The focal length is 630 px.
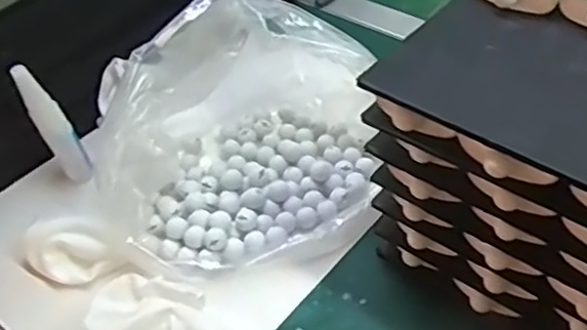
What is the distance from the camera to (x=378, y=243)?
1.546 ft

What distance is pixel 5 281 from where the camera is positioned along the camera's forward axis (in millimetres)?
505

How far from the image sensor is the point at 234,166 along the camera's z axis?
534 mm

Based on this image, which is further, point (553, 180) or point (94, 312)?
point (94, 312)

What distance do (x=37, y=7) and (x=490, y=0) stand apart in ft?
1.100

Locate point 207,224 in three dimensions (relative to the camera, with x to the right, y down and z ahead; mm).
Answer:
(-62, 45, 474)

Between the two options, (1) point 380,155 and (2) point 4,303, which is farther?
(2) point 4,303

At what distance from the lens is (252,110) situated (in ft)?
1.920

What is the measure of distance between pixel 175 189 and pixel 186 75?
0.305 ft

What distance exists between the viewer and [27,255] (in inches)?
19.28

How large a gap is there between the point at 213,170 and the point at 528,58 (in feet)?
0.909

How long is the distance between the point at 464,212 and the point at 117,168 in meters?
0.240

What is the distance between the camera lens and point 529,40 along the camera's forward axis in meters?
0.362

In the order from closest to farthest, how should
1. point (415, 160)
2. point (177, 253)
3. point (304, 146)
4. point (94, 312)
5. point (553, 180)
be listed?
1. point (553, 180)
2. point (415, 160)
3. point (94, 312)
4. point (177, 253)
5. point (304, 146)

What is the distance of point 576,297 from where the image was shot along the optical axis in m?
0.338

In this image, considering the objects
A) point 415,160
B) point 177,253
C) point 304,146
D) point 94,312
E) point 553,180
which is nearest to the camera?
point 553,180

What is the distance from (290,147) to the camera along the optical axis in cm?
54.1

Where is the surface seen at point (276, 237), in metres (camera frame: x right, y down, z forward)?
(-0.012, 0.055, 0.477)

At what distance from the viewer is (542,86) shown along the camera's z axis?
1.093 ft

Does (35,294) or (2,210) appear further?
(2,210)

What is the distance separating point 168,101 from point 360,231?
0.555 feet

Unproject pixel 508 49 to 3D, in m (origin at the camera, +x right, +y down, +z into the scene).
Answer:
(0.124, -0.067, 0.358)

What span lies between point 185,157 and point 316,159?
0.364 feet
